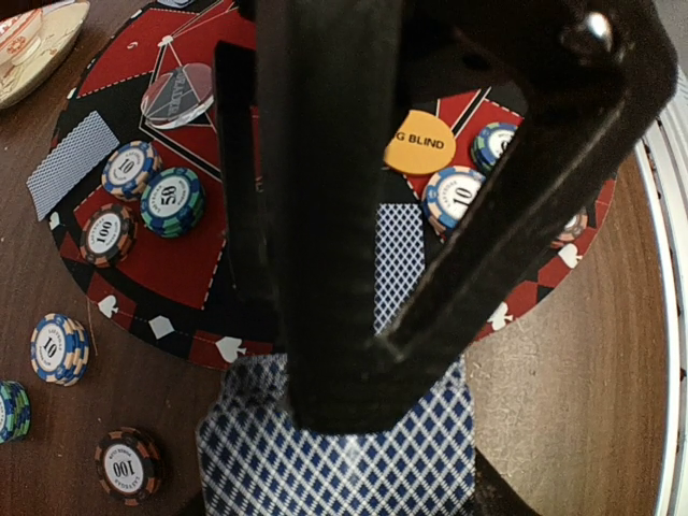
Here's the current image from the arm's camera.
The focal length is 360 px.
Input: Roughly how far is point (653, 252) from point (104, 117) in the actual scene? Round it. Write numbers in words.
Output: Forty-one centimetres
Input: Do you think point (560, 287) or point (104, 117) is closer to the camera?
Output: Point (560, 287)
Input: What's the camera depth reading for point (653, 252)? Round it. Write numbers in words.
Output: Eighteen centimetres
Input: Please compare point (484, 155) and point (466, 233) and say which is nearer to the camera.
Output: Point (466, 233)
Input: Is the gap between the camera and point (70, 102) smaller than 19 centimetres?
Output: No
